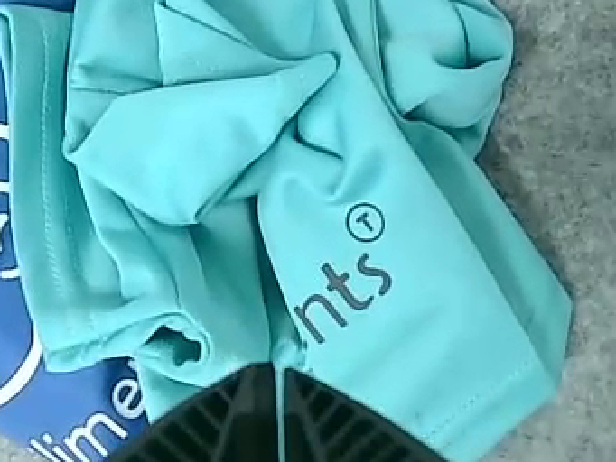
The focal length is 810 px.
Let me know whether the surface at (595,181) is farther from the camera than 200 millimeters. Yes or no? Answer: yes
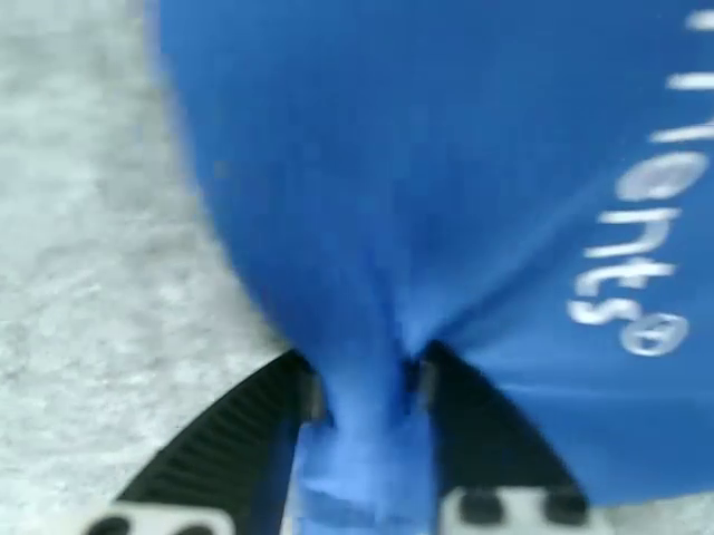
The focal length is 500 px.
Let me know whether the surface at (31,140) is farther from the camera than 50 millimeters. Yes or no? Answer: yes
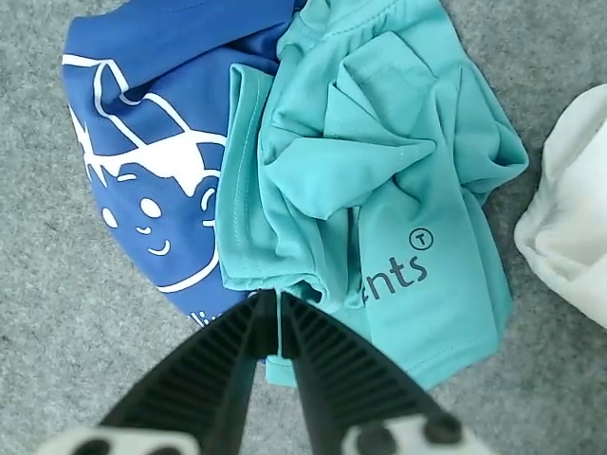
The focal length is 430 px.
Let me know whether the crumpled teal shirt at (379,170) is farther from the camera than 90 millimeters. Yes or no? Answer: yes
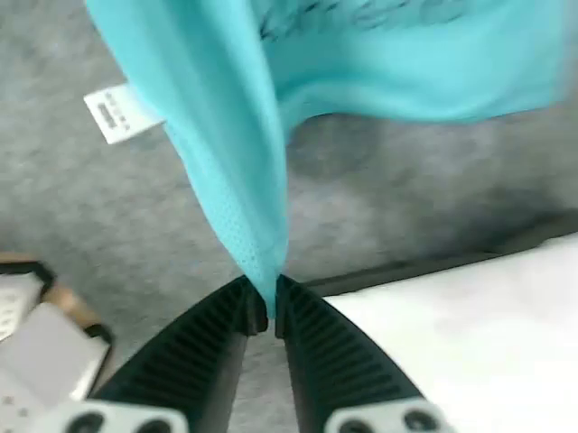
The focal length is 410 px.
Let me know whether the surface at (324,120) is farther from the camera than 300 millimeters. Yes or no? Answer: no
